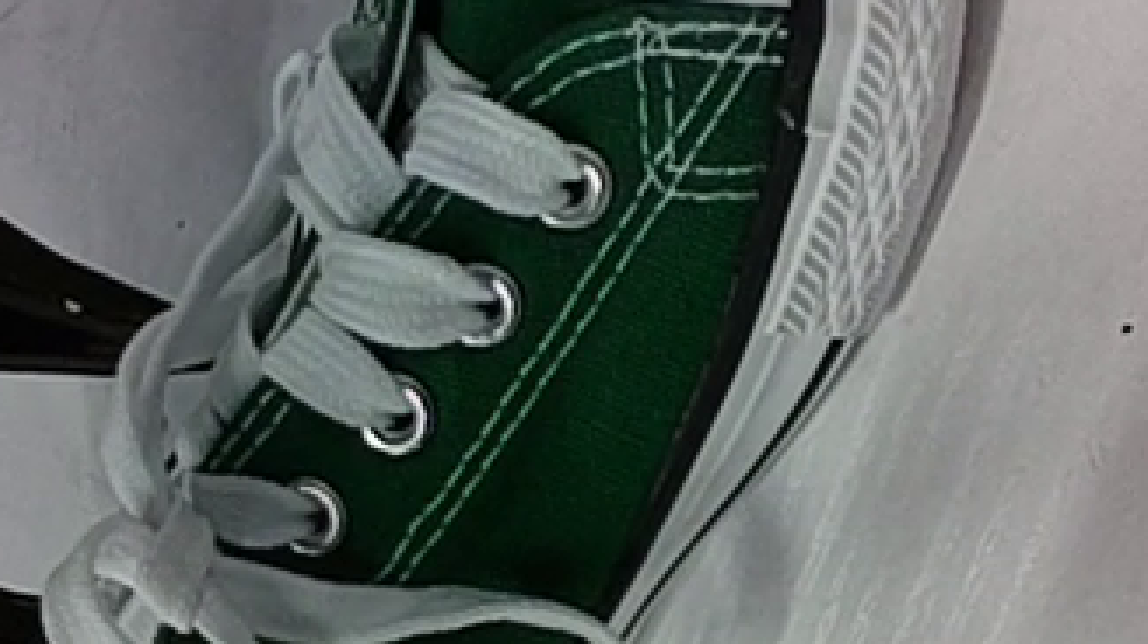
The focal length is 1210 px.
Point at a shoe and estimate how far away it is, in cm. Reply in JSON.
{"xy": [579, 218], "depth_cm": 13.3}
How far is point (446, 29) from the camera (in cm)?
14.6
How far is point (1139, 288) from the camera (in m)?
0.14
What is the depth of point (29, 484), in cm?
30.8
